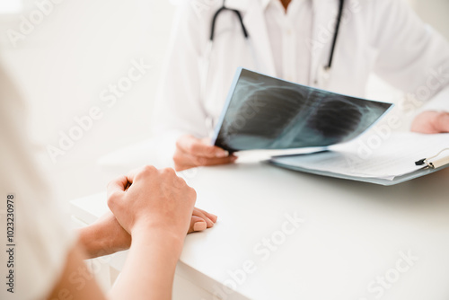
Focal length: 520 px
- the chest x-ray film at x=290, y=115 z-depth: 36.2 inches
